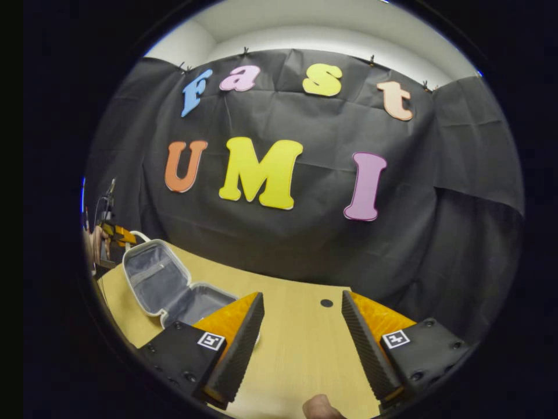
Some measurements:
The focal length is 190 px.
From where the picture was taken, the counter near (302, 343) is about 18 inches away.
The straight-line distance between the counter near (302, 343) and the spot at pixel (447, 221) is 38 inches.
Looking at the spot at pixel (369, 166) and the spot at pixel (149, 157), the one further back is the spot at pixel (149, 157).
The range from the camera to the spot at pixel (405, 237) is 31 inches.
